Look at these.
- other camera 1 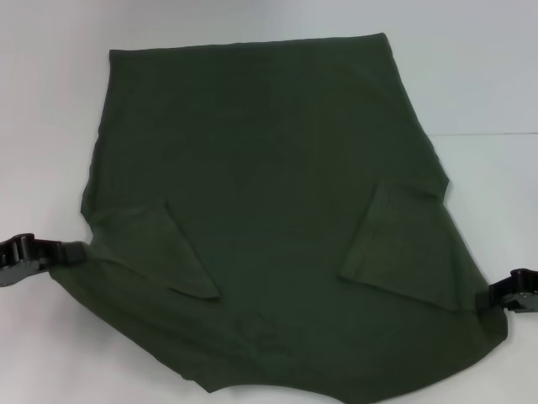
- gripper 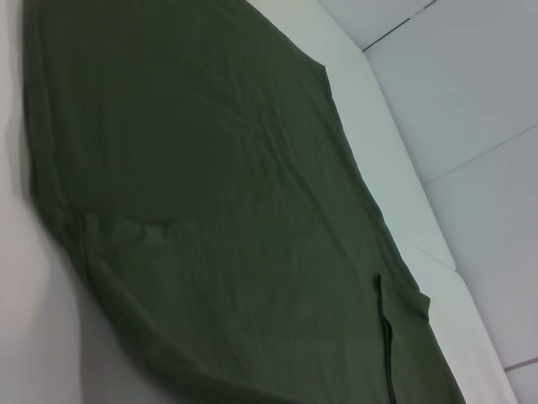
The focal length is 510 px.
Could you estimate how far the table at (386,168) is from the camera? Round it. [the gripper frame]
About 86 cm
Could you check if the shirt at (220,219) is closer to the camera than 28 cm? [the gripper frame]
Nope
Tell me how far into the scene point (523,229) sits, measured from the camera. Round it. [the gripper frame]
About 88 cm
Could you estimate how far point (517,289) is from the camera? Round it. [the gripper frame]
About 86 cm
